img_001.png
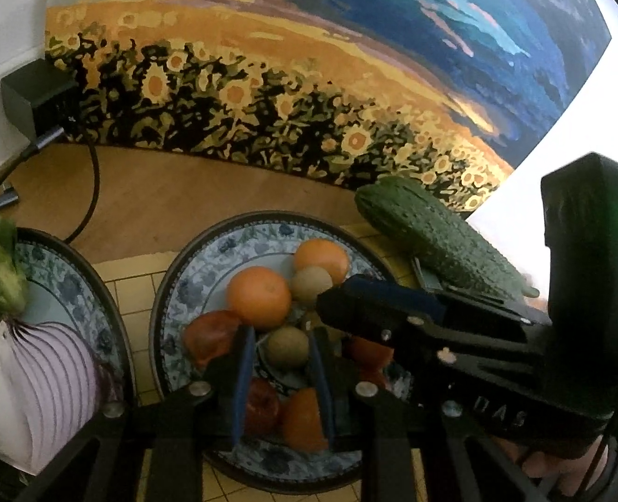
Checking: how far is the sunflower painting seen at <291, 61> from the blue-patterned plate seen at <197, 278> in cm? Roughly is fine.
16
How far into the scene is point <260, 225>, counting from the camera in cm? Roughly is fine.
19
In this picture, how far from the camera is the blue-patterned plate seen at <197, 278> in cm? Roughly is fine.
15
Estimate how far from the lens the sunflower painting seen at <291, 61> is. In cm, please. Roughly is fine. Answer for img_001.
17
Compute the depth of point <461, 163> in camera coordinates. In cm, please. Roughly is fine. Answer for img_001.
27
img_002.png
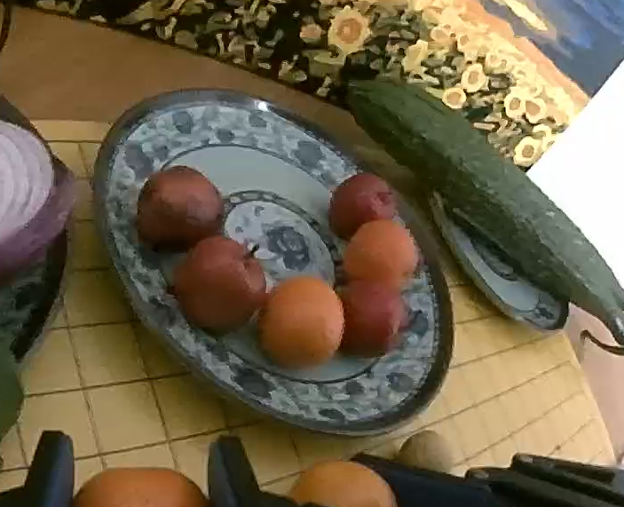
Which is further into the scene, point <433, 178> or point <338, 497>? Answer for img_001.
point <433, 178>
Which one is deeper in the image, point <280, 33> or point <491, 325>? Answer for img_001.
point <280, 33>
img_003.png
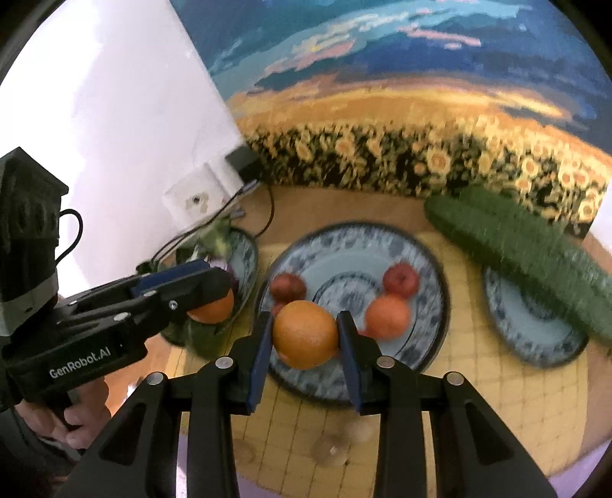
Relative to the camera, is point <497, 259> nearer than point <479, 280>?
yep
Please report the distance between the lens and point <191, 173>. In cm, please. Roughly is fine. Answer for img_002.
19
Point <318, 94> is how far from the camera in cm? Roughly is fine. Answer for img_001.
20
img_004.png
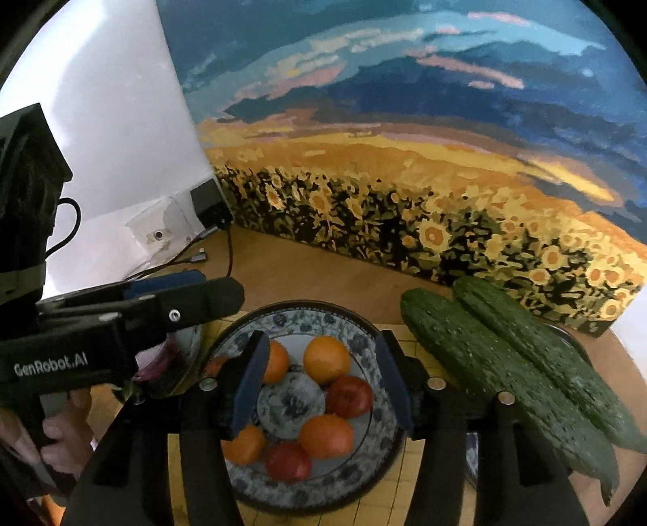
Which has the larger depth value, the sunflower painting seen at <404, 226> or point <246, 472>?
sunflower painting seen at <404, 226>
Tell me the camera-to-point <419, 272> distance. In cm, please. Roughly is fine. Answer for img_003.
19
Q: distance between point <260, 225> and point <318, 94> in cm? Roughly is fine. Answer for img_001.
11
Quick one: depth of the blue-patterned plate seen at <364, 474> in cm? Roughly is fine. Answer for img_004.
12
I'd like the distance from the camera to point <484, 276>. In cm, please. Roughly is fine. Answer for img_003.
16
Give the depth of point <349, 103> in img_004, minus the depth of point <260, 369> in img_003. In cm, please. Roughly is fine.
6
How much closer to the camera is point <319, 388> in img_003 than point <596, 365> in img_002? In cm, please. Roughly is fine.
24
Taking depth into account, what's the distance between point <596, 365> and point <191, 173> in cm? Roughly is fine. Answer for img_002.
37
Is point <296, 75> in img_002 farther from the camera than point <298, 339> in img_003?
yep
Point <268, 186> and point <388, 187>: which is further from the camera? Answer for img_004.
point <268, 186>
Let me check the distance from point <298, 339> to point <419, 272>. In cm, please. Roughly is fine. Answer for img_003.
14
